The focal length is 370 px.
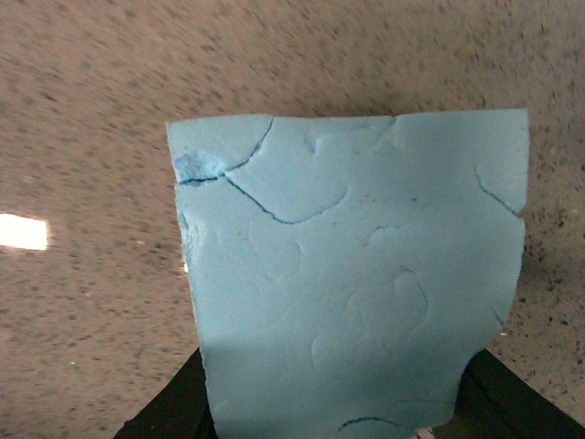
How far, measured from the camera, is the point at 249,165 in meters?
0.061

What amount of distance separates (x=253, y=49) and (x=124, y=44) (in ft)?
0.178

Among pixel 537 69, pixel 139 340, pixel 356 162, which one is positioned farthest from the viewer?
pixel 139 340

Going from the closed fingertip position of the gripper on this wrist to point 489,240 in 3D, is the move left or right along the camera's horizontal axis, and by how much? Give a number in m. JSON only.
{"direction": "right", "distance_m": 0.027}

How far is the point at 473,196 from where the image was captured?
6.3 cm

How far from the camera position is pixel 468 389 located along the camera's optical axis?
6.9 cm

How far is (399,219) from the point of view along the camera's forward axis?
0.062 meters

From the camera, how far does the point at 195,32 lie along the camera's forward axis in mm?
145

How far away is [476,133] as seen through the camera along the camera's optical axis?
6.2 cm

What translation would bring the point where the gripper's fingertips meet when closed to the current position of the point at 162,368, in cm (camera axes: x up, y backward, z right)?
(-4.2, -6.1, -6.6)

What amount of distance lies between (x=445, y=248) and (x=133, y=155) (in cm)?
13.4

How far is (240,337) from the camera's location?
0.210 feet

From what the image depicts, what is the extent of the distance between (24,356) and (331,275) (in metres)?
0.177

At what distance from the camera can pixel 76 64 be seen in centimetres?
15.1

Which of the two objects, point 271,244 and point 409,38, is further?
point 409,38

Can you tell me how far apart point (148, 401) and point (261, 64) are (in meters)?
0.155

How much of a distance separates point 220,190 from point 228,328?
0.024 metres

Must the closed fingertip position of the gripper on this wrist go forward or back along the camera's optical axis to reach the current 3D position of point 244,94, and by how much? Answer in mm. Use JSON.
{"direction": "forward", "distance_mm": 45}

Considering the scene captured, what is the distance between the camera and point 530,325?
0.473ft

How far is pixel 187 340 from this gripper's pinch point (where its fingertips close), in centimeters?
8.4

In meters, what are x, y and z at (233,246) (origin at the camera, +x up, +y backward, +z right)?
(-0.004, -0.063, -0.010)

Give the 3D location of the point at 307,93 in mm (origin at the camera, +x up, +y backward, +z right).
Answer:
(51, -143, 6)

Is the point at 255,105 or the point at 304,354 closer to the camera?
the point at 304,354

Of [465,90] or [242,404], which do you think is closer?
[242,404]

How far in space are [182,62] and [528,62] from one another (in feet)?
0.437

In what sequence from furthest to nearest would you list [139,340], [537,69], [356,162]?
[139,340]
[537,69]
[356,162]

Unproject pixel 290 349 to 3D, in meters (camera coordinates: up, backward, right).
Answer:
(-0.022, -0.064, 0.000)
